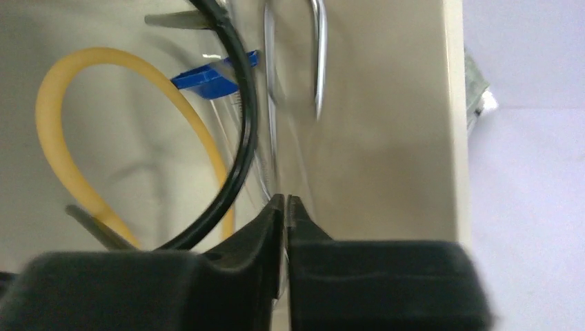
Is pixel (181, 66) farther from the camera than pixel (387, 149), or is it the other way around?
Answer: Pixel (181, 66).
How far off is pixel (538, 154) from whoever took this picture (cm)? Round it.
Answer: 36 centimeters.
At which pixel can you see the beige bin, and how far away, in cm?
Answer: (386, 138), 14 centimeters
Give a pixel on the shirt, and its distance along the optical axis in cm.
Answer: Not visible.
